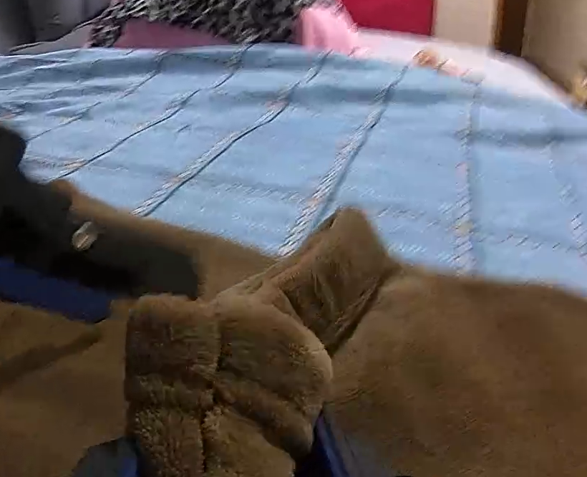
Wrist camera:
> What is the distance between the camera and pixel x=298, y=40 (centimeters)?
108.2 centimetres
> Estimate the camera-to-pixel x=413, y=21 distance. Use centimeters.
308.2 centimetres
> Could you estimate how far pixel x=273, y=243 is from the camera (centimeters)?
33.1 centimetres
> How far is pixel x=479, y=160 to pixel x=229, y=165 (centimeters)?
28.6 centimetres
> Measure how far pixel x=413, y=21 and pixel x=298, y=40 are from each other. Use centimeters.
250.2 centimetres
